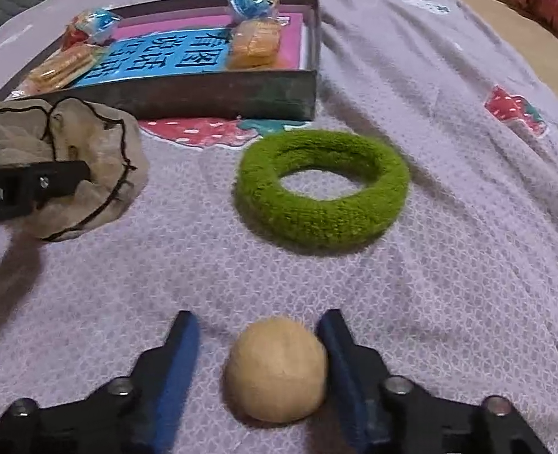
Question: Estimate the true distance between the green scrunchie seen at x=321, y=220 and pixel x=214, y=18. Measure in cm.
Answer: ~34 cm

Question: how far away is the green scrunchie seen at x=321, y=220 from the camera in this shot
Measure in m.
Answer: ~0.13 m

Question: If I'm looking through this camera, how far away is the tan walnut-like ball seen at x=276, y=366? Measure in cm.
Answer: ~9 cm

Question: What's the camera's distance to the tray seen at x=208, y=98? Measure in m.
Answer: ~0.22 m

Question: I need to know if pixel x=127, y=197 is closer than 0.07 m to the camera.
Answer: no

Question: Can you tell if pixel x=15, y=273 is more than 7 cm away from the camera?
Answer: yes

